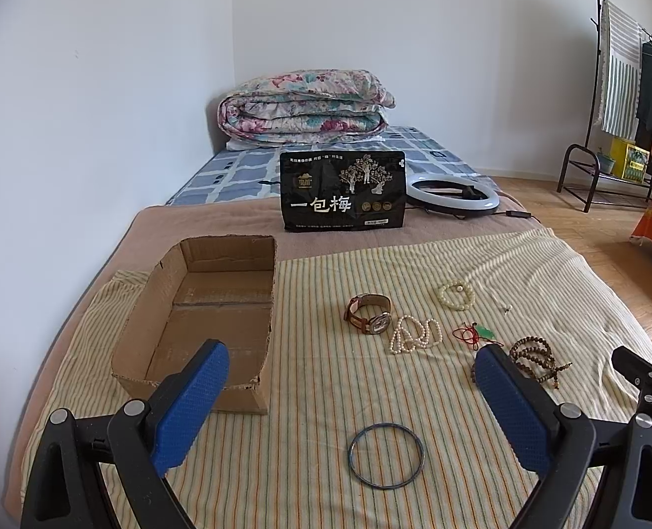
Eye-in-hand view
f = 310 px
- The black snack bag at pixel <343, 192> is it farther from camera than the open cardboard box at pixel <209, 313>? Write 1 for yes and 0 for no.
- 1
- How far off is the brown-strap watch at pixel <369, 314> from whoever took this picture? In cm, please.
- 40.2 cm
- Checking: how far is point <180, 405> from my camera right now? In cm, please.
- 7.3 cm
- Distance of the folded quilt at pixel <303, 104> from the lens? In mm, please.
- 1148 mm
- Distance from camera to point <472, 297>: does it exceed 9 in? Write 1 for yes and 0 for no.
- 1
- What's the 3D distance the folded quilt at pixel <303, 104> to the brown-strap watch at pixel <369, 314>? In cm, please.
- 105.4 cm
